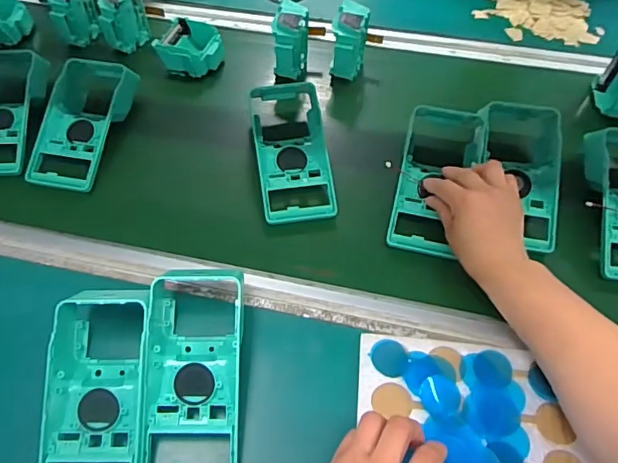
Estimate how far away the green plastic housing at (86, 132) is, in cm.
59.0
